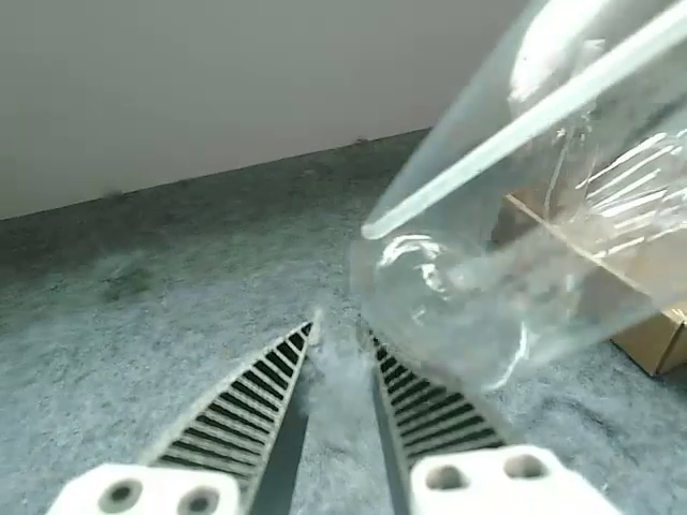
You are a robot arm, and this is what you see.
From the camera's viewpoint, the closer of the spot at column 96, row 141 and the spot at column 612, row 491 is the spot at column 612, row 491.
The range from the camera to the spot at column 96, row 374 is 28.4 cm.
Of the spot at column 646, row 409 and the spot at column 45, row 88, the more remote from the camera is the spot at column 45, row 88.
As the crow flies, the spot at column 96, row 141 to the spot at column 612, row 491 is 44.2 cm.
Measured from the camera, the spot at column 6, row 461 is 24.2 cm away.
